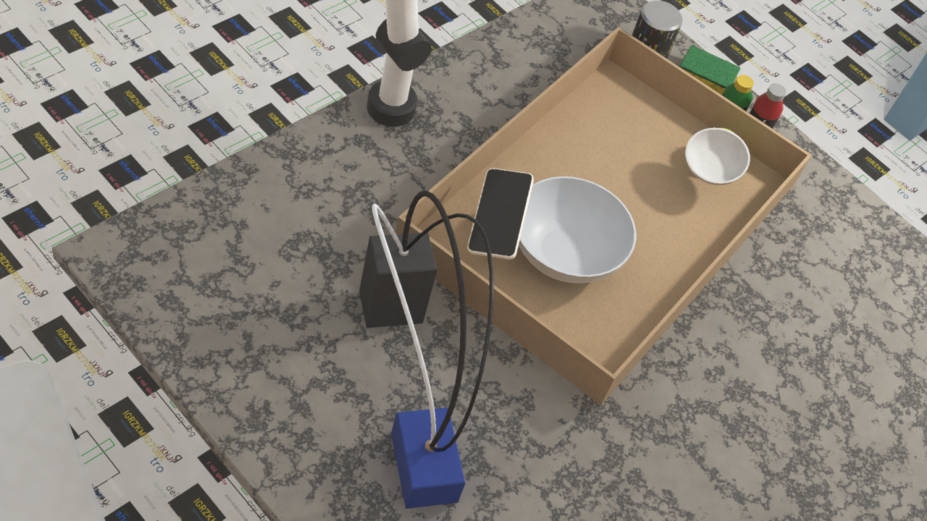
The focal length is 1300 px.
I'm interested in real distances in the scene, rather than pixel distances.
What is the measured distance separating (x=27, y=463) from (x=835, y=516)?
4.157 ft

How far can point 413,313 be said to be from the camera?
189.4cm

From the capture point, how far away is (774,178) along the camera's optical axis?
221.8 centimetres

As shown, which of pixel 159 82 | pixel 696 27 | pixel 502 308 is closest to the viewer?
pixel 502 308

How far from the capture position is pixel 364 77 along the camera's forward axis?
3386 millimetres

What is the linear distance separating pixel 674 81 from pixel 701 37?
4.986 feet

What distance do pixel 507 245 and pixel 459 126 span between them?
308 mm

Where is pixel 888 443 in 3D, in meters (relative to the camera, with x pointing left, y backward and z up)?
(-0.633, -1.942, -0.273)

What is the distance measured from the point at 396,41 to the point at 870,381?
35.30 inches

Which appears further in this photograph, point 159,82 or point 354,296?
point 159,82

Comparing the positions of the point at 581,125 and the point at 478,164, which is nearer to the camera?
the point at 478,164

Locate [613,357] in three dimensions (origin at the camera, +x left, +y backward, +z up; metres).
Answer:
(-0.223, -1.944, -0.144)

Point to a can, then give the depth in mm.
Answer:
(658,26), 2233 mm

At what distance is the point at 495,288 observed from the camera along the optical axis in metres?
1.89

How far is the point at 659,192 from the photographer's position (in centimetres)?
215.4

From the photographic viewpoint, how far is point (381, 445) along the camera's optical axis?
1.79 meters

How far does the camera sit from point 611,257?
202.7 cm

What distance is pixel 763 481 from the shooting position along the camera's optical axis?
186.6cm
